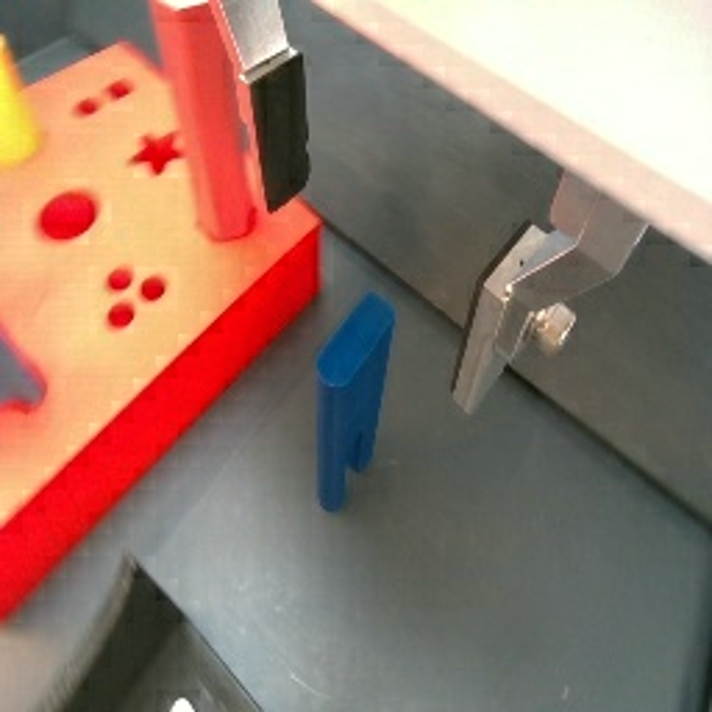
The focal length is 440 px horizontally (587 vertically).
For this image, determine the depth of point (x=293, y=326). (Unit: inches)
The camera sees point (x=293, y=326) at a depth of 11.7 in.
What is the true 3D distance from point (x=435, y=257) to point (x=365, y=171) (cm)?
The distance separating point (x=435, y=257) and point (x=365, y=171) is roughly 7.1 cm.
